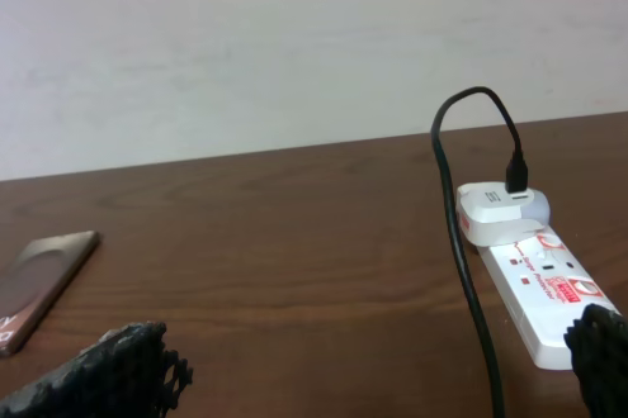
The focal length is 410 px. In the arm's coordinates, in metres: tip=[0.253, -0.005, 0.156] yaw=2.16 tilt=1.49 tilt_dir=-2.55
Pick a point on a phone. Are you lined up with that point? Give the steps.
Phone: pixel (18, 293)
Spot straight below the gripper: below the image
Error right in the image: about -0.329 m
Error up in the image: about 0.219 m
Image right, in the arm's axes = (cos(yaw), sin(yaw)) = (cos(2.16), sin(2.16)) = (-0.556, 0.831)
Image up, in the arm's axes = (-sin(yaw), cos(yaw)) = (-0.831, -0.556)
Move = error right * image right + error up * image up = -0.329 * (-0.556, 0.831) + 0.219 * (-0.831, -0.556) = (0.001, -0.395) m
Goal = tip + move = (0.253, -0.005) + (0.001, -0.395) = (0.254, -0.400) m
Distance to move = sqrt(0.001^2 + (-0.395)^2) = 0.395 m
Lined up (within 0.02 m)? 0.395 >= 0.02, so no
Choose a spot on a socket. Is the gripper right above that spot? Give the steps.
Socket: pixel (551, 288)
Spot straight below the gripper: below the image
Error right in the image: about 0.125 m
Error up in the image: about 0.160 m
Image right, in the arm's axes = (cos(yaw), sin(yaw)) = (cos(2.16), sin(2.16)) = (-0.556, 0.831)
Image up, in the arm's axes = (-sin(yaw), cos(yaw)) = (-0.831, -0.556)
Move = error right * image right + error up * image up = 0.125 * (-0.556, 0.831) + 0.160 * (-0.831, -0.556) = (-0.202, 0.015) m
Goal = tip + move = (0.253, -0.005) + (-0.202, 0.015) = (0.051, 0.010) m
Distance to move = sqrt((-0.202)^2 + 0.015^2) = 0.203 m
Lined up (within 0.02 m)? 0.203 >= 0.02, so no
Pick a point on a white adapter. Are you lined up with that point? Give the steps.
White adapter: pixel (500, 212)
Spot straight below the gripper: below the image
Error right in the image: about 0.104 m
Error up in the image: about 0.219 m
Image right, in the arm's axes = (cos(yaw), sin(yaw)) = (cos(2.16), sin(2.16)) = (-0.556, 0.831)
Image up, in the arm's axes = (-sin(yaw), cos(yaw)) = (-0.831, -0.556)
Move = error right * image right + error up * image up = 0.104 * (-0.556, 0.831) + 0.219 * (-0.831, -0.556) = (-0.240, -0.035) m
Goal = tip + move = (0.253, -0.005) + (-0.240, -0.035) = (0.013, -0.040) m
Distance to move = sqrt((-0.240)^2 + (-0.035)^2) = 0.243 m
Lined up (within 0.02 m)? 0.243 >= 0.02, so no
